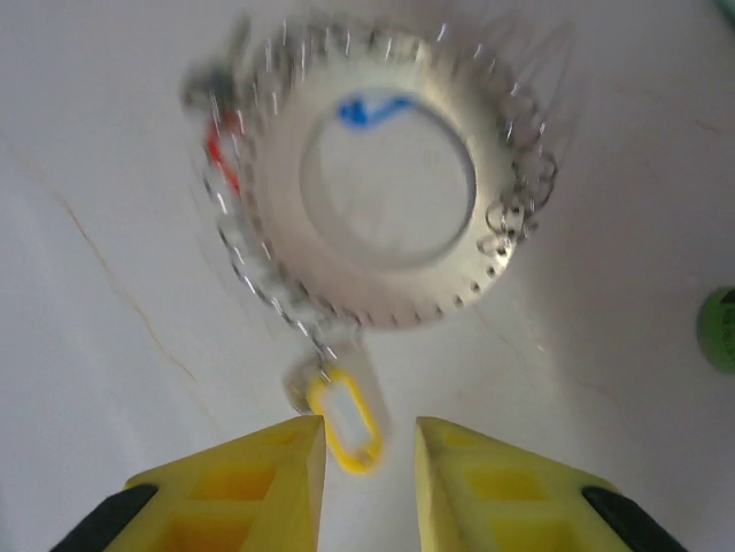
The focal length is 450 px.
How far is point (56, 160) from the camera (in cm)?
19.3
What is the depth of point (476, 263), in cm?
22.2
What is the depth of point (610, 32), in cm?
25.0
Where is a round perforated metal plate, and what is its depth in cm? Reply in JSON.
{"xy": [442, 81], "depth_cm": 22.9}
